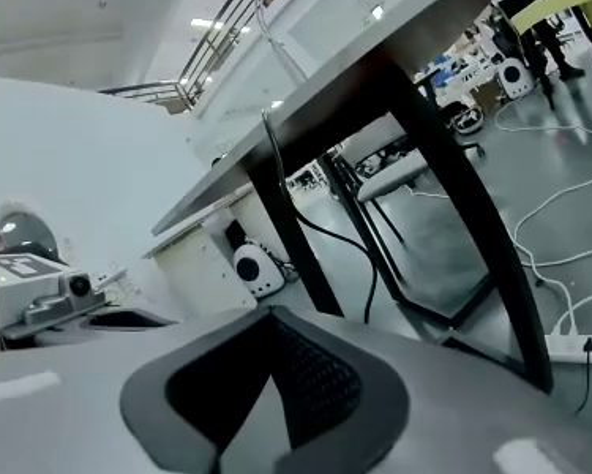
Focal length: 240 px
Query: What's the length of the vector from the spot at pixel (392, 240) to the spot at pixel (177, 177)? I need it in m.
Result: 1.901 meters
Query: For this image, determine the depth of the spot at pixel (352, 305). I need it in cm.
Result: 115.0 centimeters
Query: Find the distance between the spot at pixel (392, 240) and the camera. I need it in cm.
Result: 141.2 centimeters
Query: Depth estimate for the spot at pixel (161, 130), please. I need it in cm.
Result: 200.6 centimeters
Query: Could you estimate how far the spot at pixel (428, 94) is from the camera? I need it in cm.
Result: 135.8 centimeters
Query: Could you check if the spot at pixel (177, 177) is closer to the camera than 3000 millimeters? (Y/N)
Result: Y
